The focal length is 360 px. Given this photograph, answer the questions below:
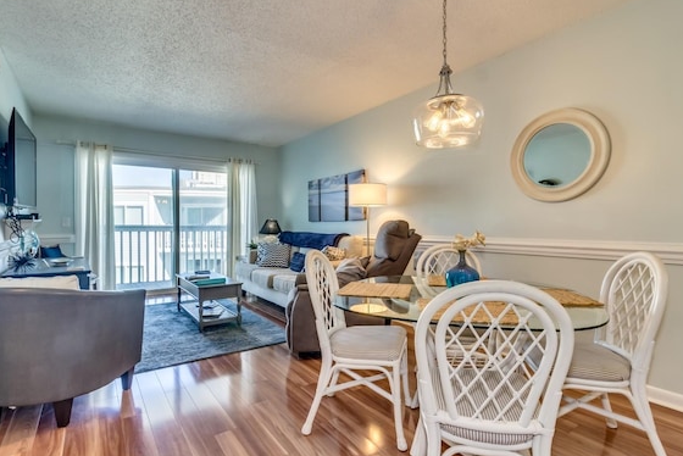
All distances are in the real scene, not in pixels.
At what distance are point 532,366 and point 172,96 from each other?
391 cm

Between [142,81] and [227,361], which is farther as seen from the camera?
[142,81]

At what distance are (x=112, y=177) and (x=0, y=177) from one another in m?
2.24

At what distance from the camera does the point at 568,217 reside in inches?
102

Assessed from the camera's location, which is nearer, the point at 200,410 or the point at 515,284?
the point at 515,284

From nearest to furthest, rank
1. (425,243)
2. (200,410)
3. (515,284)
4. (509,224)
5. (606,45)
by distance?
(515,284)
(200,410)
(606,45)
(509,224)
(425,243)

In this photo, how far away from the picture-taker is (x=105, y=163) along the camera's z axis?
15.2 feet

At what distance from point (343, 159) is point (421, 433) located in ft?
12.1

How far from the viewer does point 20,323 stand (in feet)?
5.60

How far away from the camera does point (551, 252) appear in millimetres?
2664

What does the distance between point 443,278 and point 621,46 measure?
1856 mm

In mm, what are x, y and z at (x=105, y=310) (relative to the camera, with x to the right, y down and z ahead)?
(-1312, 459, 1941)

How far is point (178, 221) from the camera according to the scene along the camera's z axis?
5.42 metres

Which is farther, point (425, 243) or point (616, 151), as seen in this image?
point (425, 243)

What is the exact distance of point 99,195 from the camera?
457 cm

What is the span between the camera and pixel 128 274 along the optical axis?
535cm

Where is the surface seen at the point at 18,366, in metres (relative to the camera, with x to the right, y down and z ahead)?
(-1.61, 0.69, 1.73)

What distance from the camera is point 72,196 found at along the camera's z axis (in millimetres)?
4488

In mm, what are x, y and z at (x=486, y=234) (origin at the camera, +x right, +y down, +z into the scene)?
(1233, 60, 3116)

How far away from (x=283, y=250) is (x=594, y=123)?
3.58 m

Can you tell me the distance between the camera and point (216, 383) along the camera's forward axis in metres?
2.37

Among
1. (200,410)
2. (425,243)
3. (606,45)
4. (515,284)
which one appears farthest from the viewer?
(425,243)

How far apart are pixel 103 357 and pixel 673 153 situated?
347 cm
